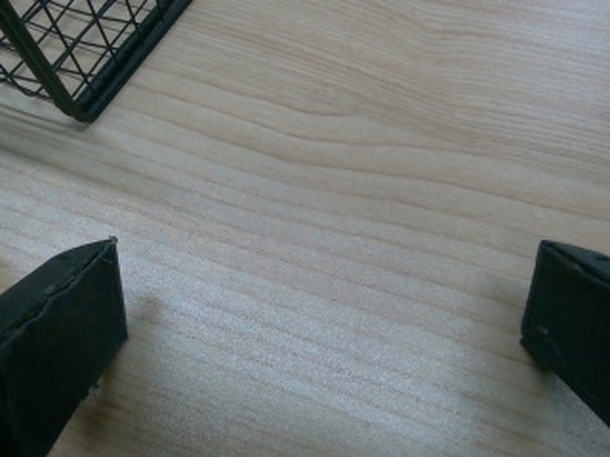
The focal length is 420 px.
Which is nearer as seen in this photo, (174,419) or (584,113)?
(174,419)

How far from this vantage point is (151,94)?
0.13 meters

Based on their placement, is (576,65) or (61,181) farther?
(576,65)

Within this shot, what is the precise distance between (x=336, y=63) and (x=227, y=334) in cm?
9.2

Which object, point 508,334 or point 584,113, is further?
point 584,113

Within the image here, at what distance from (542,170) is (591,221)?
0.061 feet

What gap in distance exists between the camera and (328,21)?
144 millimetres

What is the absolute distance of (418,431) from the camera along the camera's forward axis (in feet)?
0.29

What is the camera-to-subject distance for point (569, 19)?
148 mm

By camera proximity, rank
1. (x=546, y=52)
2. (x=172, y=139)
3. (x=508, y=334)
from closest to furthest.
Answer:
1. (x=508, y=334)
2. (x=172, y=139)
3. (x=546, y=52)

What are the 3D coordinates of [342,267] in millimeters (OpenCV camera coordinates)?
(9, 10, 103)

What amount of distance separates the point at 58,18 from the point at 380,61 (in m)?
0.11

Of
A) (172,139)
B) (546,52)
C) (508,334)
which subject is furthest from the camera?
(546,52)

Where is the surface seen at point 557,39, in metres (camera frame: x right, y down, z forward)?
(0.085, -0.064, 0.143)

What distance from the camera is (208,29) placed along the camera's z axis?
14.1 centimetres

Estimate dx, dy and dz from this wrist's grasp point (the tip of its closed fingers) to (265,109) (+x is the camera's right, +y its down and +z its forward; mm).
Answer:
(-16, -45, 13)

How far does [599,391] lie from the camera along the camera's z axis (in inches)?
2.81

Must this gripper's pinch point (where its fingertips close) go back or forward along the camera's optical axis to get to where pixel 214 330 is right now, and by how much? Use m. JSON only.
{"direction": "back", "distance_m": 0.017}

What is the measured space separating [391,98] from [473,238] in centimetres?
5.1

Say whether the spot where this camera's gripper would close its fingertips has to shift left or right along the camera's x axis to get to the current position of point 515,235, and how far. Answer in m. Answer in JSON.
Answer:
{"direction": "right", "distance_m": 0.051}

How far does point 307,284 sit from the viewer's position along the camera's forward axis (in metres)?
0.10

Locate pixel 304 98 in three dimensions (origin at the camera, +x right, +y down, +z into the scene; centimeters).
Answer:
(0.0, -4.0, 12.8)

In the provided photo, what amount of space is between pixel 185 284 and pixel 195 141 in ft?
0.14

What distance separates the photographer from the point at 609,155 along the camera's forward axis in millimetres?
122

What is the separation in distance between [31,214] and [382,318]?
95 millimetres

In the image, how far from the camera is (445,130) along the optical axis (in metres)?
0.12

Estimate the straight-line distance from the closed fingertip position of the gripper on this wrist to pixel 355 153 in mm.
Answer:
33
